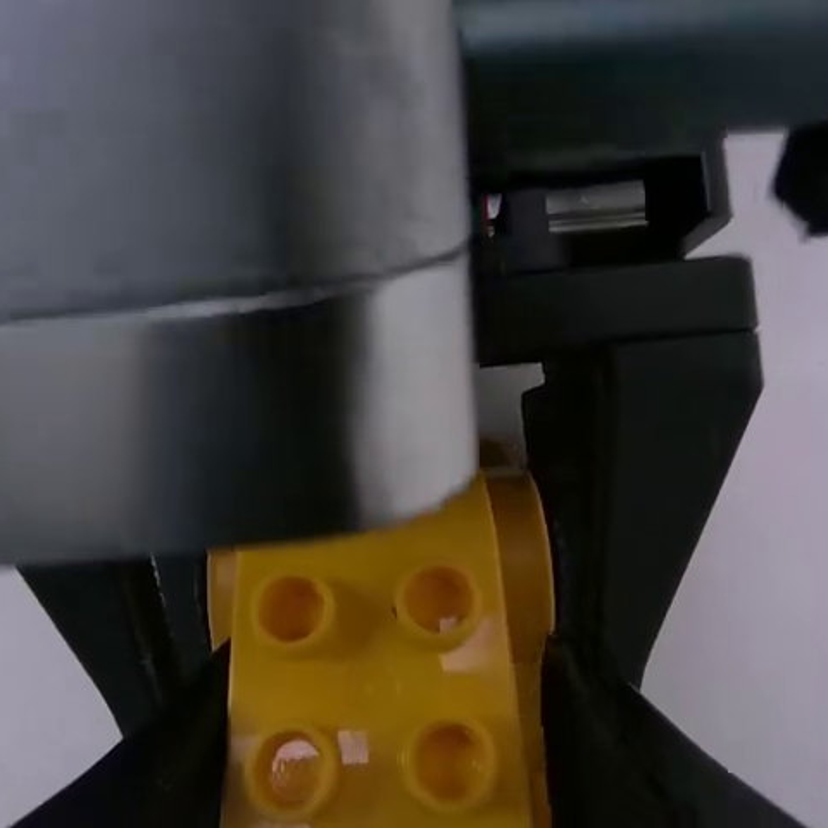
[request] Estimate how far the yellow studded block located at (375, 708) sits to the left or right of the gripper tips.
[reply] 0.003m left
